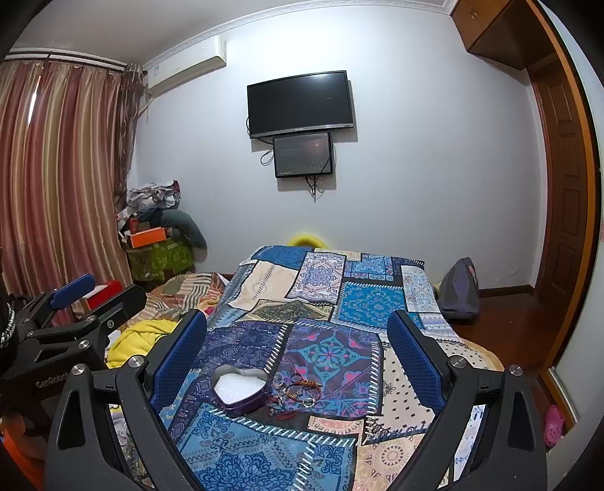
How far does the camera sit from the dark bag at pixel (459, 289)?
(a) 2.9 feet
(b) 4.2 feet

b

How far does the camera sit from the spot at pixel (439, 178)?
(a) 2.8 feet
(b) 1.8 feet
(c) 4.4 feet

c

How far does the camera sit from the spot at pixel (349, 118)?
(a) 2.4 feet
(b) 7.9 feet
(c) 4.4 feet
(d) 1.4 feet

c

